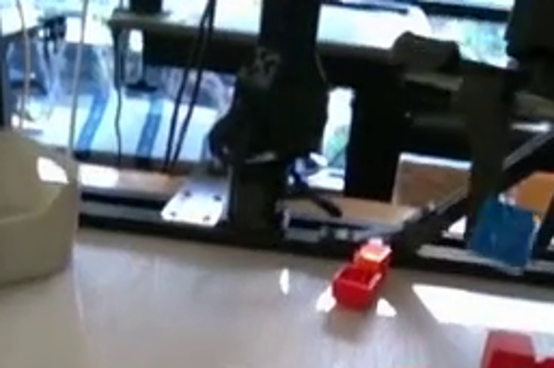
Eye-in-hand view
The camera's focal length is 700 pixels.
What does the blue block near (499, 242) measure across?
Options: 1.1 inches | 0.7 inches | 0.4 inches | 0.3 inches
-> 1.1 inches
I'd like the distance from the camera to the blue block near (499, 242).
Options: 14.1 inches | 7.9 inches
-> 14.1 inches
